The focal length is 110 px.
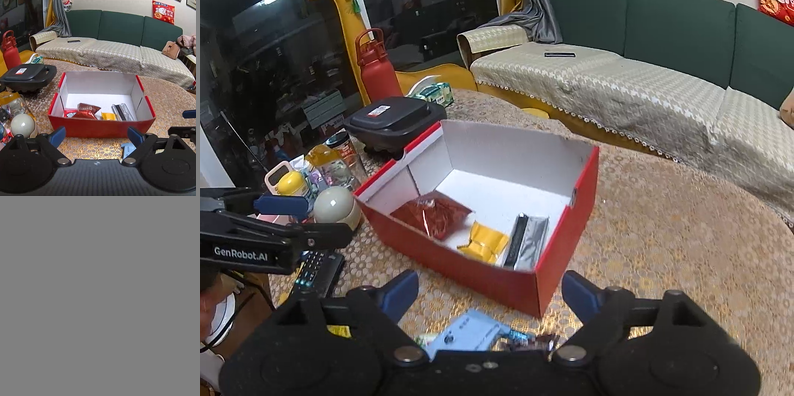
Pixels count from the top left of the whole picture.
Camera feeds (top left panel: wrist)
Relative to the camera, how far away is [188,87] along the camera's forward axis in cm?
95.7

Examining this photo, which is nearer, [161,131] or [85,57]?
[161,131]

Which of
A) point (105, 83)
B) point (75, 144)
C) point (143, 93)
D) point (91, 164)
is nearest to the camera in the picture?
point (91, 164)

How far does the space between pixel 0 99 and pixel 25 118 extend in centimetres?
10.8

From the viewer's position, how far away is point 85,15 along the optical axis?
4.482 ft

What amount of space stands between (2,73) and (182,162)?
4.135ft

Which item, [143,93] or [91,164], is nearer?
[91,164]

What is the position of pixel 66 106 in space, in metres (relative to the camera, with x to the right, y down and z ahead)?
(-0.121, 0.033, 0.418)

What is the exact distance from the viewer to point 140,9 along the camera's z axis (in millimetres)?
1211

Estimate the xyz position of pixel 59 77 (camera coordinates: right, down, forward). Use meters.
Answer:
(-0.205, -0.112, 0.573)

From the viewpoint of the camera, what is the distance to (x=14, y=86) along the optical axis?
0.387m

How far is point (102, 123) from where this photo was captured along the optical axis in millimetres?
262

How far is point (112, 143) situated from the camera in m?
0.320

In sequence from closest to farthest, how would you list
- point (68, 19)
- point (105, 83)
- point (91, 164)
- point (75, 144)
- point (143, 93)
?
point (91, 164) → point (75, 144) → point (143, 93) → point (105, 83) → point (68, 19)

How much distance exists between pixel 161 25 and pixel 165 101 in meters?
1.384

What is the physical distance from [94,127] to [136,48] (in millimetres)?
1324

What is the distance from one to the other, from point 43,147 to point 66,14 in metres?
1.954

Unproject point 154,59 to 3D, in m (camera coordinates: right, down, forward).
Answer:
(0.592, -0.409, 1.038)

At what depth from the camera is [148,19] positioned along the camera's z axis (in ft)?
3.900

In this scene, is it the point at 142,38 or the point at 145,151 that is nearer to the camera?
the point at 145,151

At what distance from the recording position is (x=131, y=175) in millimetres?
47

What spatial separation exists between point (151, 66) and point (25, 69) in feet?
3.355

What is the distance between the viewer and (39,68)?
0.441 m
